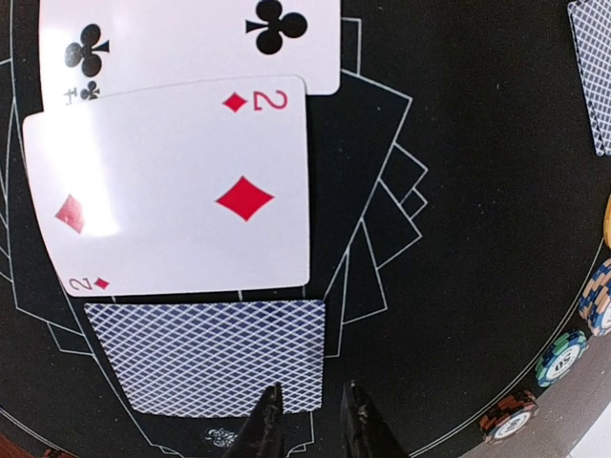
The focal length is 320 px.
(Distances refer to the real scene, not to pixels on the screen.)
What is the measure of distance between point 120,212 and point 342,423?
0.13 m

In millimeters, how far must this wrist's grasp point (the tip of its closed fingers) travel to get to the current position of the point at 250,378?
33

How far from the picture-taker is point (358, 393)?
0.08 m

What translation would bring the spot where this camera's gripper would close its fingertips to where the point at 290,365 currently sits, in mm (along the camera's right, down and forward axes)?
(-9, -3, 21)

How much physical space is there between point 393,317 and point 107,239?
0.324ft

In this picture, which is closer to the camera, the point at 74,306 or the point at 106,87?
the point at 106,87

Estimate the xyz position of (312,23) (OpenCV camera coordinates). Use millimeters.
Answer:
(1, -51, 70)

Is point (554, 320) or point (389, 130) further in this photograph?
point (554, 320)

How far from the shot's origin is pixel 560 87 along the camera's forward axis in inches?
3.28

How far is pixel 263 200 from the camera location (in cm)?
8.7

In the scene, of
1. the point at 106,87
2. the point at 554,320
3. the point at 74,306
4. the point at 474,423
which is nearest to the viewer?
the point at 106,87

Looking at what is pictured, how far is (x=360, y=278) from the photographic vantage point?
0.10m

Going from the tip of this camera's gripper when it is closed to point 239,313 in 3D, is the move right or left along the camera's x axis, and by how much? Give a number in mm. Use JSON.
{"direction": "left", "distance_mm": 25}

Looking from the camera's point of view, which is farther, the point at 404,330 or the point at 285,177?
the point at 404,330

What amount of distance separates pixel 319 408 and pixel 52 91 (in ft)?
0.50

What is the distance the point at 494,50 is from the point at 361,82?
0.04 m

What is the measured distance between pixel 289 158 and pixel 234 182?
0.02 m

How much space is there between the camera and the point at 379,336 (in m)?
0.11

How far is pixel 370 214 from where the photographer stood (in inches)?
3.67

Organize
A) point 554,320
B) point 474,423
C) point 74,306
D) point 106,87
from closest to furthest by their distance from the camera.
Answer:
1. point 106,87
2. point 74,306
3. point 554,320
4. point 474,423

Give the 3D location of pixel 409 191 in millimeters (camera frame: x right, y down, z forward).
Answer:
(29, -10, 92)

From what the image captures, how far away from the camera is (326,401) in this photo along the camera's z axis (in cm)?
12.5

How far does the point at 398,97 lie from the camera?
81 mm

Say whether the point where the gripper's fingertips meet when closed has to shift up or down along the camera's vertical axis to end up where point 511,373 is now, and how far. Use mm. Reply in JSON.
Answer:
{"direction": "down", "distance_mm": 26}

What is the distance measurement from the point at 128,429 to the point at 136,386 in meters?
0.04

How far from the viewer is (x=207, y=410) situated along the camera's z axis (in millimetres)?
119

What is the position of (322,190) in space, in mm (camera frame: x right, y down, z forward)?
(3, -10, 89)
